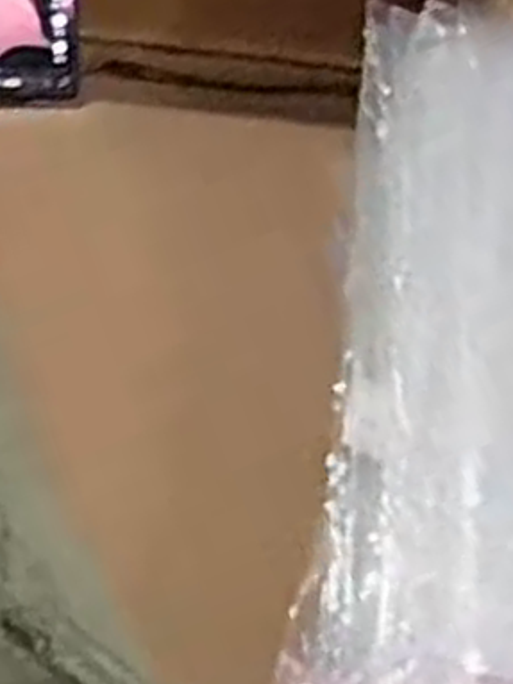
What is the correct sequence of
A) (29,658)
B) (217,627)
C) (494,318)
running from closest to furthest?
(29,658) → (494,318) → (217,627)

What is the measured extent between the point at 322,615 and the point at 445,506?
2.52 inches

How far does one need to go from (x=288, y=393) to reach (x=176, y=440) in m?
0.06

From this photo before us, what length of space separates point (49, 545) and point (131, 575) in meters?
0.14

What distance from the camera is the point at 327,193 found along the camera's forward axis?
0.63 m

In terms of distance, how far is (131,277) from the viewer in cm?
63.1

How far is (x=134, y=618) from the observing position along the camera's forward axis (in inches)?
24.70

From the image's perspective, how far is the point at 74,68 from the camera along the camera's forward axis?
0.72 metres

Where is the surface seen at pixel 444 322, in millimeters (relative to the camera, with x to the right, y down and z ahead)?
(79, -9, 562)

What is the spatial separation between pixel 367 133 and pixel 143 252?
0.12 meters

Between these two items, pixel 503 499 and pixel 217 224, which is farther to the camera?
pixel 217 224

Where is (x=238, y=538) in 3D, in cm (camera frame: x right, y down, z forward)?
(-0.9, 9.2, 62.9)

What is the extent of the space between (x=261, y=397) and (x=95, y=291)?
95 millimetres

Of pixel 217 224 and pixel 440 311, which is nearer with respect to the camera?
pixel 440 311

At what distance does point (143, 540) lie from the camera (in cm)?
63.1

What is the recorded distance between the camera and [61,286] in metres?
0.63

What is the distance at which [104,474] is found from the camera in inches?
24.96

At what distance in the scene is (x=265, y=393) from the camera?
2.071 ft

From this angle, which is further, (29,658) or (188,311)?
(188,311)

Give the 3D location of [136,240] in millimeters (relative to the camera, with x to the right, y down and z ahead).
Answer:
(-58, -49, 629)

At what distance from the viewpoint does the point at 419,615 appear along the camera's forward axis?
0.48m

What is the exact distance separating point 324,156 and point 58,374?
168 millimetres

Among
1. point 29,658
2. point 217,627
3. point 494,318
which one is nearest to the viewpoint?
point 29,658
